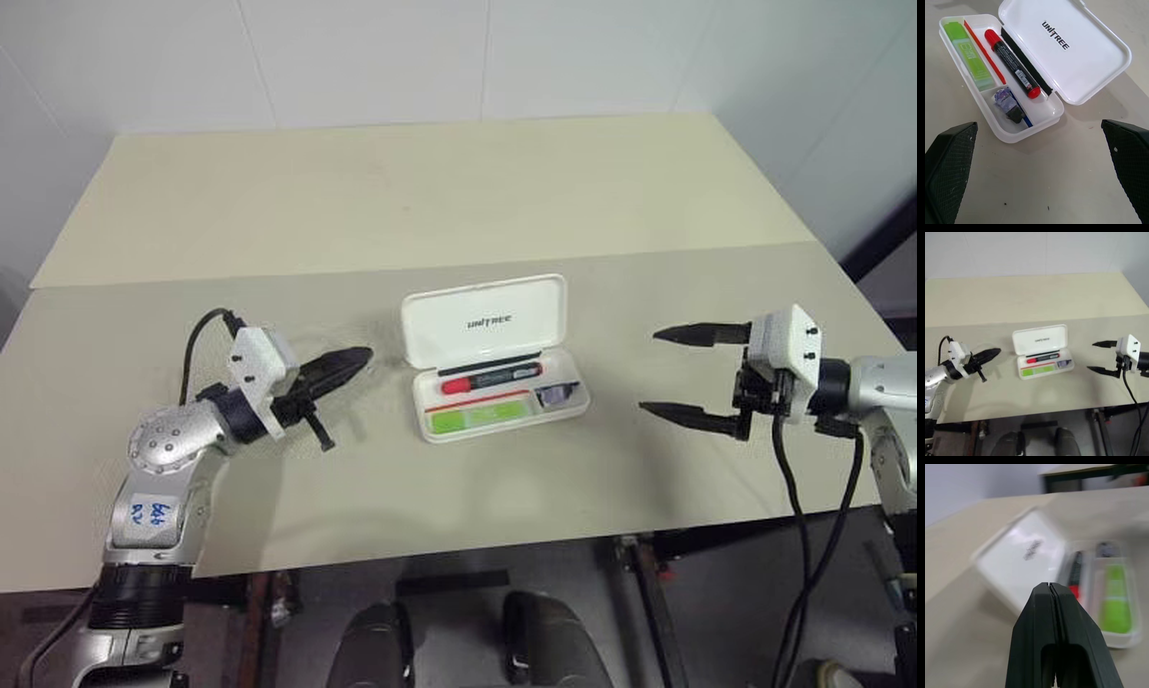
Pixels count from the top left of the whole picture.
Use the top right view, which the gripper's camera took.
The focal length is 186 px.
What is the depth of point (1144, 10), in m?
0.50
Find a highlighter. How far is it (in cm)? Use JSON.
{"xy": [968, 49], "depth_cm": 22.2}
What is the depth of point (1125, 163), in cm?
8.0
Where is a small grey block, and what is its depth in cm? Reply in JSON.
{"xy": [1008, 103], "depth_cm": 19.7}
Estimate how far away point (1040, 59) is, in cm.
24.4
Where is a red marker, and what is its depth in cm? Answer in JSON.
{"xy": [1013, 63], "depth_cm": 23.7}
